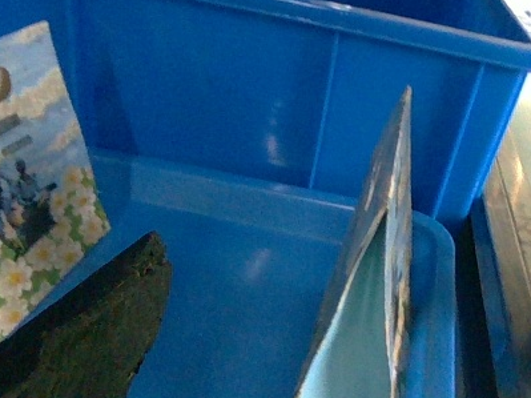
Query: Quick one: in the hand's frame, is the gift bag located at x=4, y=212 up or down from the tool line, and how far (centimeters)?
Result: 11.6 down
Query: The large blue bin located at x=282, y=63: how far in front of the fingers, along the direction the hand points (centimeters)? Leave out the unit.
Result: 26.6
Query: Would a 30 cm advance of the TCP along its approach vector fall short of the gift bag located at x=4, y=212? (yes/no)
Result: no
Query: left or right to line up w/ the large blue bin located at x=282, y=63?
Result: left
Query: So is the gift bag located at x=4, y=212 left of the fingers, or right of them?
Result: left
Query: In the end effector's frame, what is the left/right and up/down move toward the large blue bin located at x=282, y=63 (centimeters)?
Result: 5.4 to the left, 7.4 down
